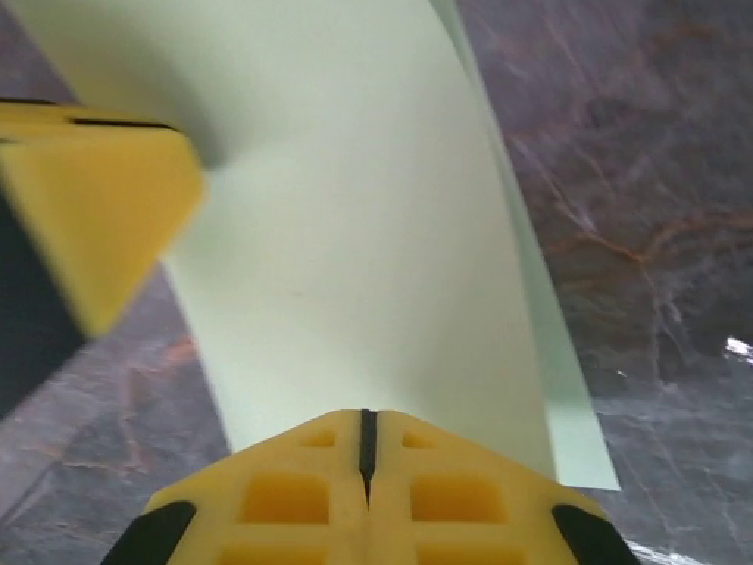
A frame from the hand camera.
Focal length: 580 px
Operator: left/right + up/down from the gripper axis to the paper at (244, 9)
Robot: left: 0.025 m and up: 0.061 m
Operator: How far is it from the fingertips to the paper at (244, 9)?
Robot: 0.081 m
